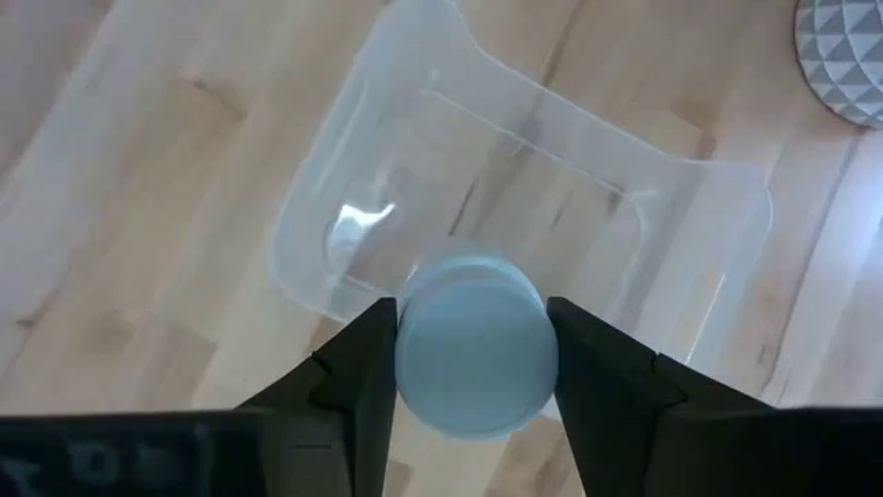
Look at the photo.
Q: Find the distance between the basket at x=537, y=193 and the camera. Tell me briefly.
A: The basket at x=537, y=193 lies at roughly 27.3 centimetres from the camera.
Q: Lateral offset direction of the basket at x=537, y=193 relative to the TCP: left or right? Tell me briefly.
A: In this image, the basket at x=537, y=193 sits on the gripper's right.
